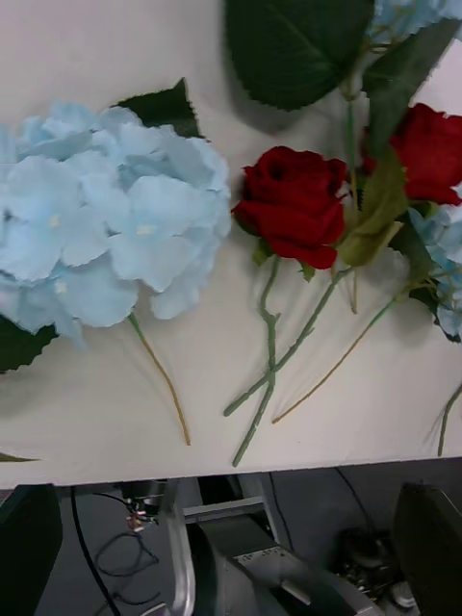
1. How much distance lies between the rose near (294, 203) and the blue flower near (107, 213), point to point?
12.6 cm.
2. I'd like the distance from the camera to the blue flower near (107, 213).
16.6 cm.
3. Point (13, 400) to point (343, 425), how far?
35.0 cm.
